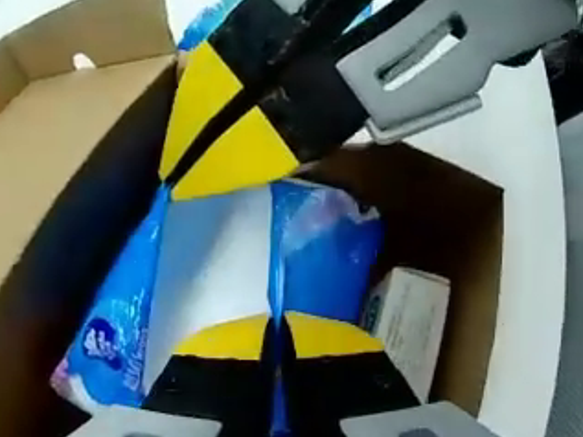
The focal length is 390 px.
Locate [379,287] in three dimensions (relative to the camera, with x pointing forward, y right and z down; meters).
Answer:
(0.160, 0.037, 0.030)

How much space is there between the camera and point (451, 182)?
0.498 feet

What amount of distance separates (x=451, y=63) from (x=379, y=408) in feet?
0.256

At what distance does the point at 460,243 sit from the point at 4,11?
1.346ft

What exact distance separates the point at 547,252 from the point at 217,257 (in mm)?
248

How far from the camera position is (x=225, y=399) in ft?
0.240

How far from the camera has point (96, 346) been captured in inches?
4.53

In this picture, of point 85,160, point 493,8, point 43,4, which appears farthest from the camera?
point 43,4

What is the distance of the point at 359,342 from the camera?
0.096 m

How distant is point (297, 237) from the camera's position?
0.136 metres

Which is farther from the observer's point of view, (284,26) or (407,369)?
(407,369)

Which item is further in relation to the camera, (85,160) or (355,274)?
(355,274)

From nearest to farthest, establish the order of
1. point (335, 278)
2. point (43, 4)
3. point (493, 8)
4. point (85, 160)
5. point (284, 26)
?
point (493, 8) < point (284, 26) < point (85, 160) < point (335, 278) < point (43, 4)

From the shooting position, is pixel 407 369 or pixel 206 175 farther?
pixel 407 369

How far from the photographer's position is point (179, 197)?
12.0 centimetres

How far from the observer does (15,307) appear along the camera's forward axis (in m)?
0.103

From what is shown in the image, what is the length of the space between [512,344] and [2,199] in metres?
0.284

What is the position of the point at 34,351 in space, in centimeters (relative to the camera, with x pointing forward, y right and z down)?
(11.9, -9.6, 5.6)

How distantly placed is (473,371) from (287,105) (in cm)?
11.0

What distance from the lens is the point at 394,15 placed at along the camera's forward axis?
0.282 ft

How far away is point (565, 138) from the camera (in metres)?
0.310

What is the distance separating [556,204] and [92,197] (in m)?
0.326

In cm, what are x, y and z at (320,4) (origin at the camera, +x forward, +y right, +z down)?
(9.2, 0.8, -5.6)
